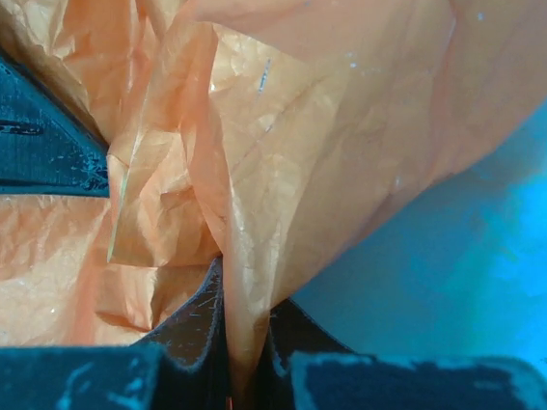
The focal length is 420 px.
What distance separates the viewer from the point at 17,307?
0.547ft

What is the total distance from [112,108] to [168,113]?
34 millimetres

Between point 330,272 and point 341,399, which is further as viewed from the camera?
point 330,272

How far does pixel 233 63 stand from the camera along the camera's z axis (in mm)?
96

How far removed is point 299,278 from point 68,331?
0.118 metres

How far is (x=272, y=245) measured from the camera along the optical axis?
9.0cm

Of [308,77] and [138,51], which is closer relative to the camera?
[308,77]

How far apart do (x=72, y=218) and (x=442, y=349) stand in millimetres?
145

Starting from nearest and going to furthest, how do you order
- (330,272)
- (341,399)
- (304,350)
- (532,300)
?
(341,399), (304,350), (532,300), (330,272)

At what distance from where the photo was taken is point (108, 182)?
15.7 cm

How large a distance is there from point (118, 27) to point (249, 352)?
12.5cm

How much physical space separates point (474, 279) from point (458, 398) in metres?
0.110

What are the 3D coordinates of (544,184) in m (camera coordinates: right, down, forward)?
(0.081, -0.006, 0.127)

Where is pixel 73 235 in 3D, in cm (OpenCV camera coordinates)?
(-8.2, 1.3, 16.7)

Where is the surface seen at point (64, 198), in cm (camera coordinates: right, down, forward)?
(-8.5, -0.3, 16.5)

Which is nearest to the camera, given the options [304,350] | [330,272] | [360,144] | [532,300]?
[304,350]

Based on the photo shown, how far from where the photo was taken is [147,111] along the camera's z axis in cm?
13.4

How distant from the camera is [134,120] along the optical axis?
0.462 ft

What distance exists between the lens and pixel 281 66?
3.63 inches

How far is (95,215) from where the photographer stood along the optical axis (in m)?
0.166

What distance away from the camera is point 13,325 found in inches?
6.57

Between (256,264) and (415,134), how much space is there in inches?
2.02

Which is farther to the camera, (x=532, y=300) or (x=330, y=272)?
(x=330, y=272)
